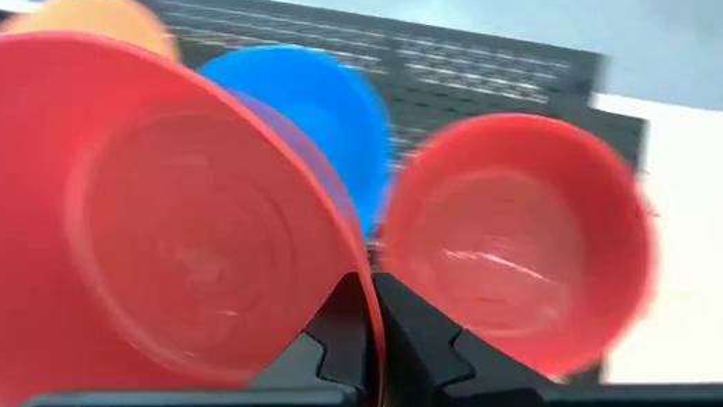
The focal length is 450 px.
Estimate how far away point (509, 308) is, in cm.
22.5
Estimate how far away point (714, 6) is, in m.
1.196
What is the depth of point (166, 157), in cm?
13.4
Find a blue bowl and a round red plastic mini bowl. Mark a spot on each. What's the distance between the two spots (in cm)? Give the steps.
Blue bowl: pixel (317, 92), depth ≈ 24.2 cm
Round red plastic mini bowl: pixel (520, 238), depth ≈ 23.1 cm
Difference in the image plane ≈ 13.1 cm
Depth difference = 24.2 − 23.1 = 1.1 cm
Distance = √(difference in the image plane² + depth difference²) = √(13.1² + 1.1²) = 13.1 cm
